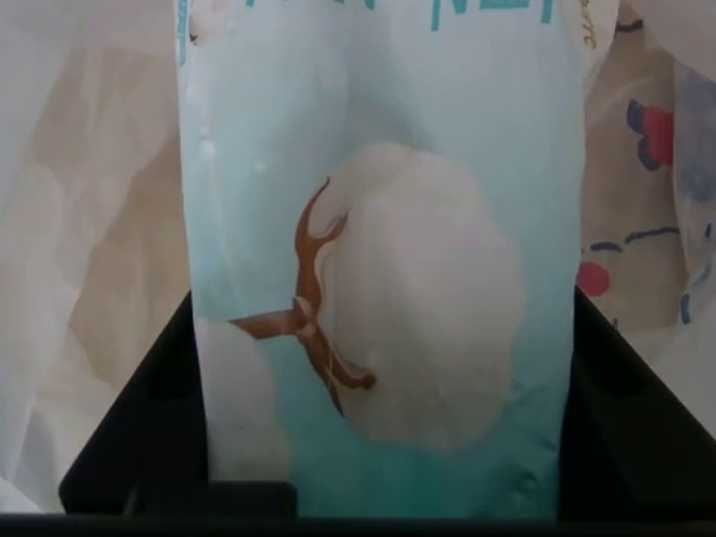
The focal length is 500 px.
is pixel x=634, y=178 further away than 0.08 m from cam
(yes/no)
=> yes
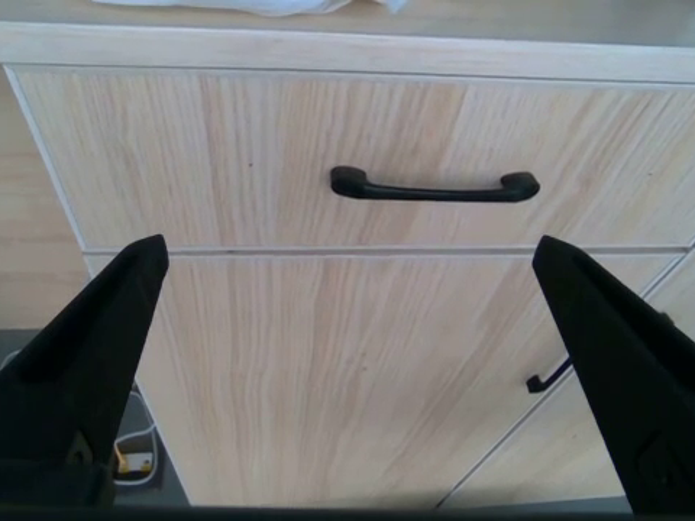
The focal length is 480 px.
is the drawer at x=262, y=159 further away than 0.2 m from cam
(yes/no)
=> yes
